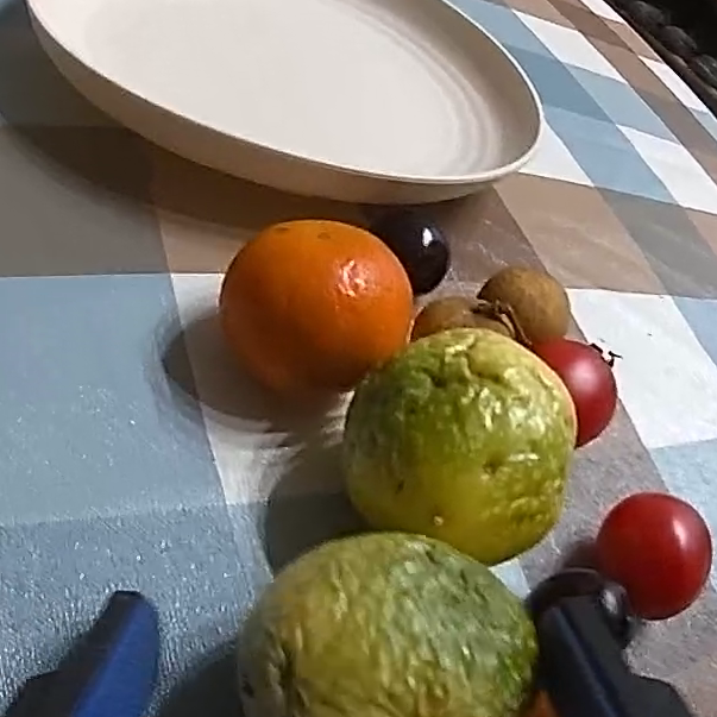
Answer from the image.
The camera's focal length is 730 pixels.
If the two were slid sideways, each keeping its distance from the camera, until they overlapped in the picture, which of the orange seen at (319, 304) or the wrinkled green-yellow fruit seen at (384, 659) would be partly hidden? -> The orange
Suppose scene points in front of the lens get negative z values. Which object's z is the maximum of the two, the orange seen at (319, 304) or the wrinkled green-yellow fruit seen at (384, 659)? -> The wrinkled green-yellow fruit
